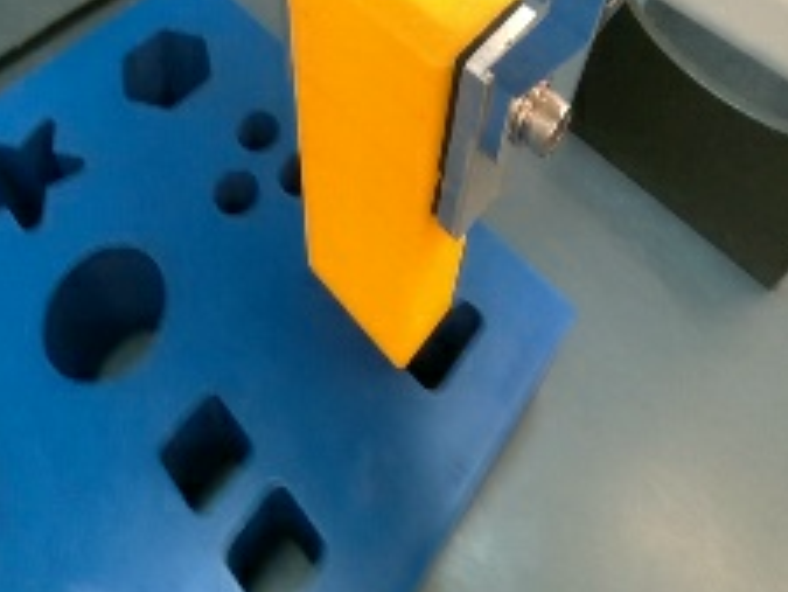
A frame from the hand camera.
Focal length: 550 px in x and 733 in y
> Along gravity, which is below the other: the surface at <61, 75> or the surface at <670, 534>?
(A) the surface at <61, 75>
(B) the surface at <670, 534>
B
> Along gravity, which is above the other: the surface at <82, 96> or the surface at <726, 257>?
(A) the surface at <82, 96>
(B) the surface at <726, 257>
A
